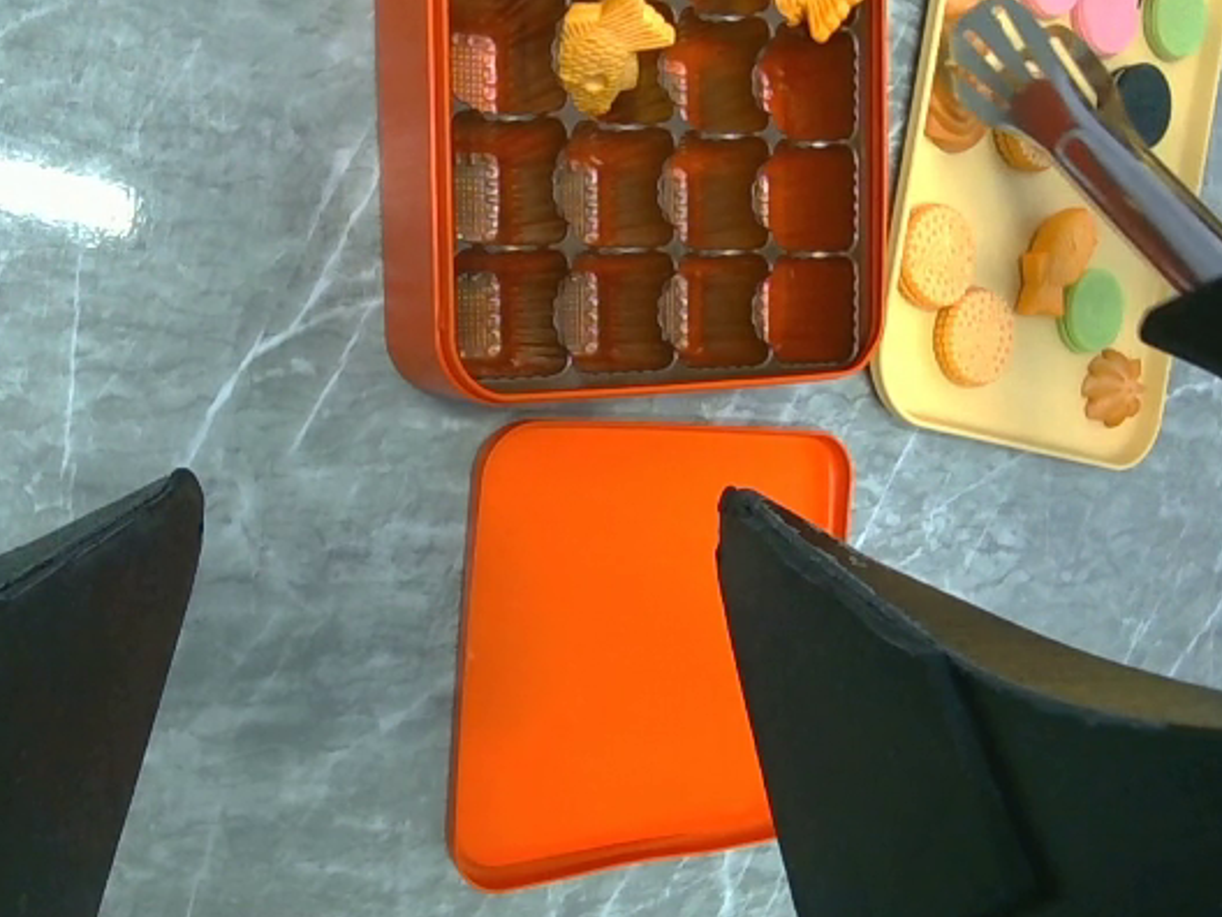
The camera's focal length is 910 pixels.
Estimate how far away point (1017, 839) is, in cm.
6.5
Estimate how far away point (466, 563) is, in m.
0.345
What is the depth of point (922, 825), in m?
0.079
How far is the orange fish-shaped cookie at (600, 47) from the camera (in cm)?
31.1
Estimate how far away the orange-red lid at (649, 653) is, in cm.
38.8
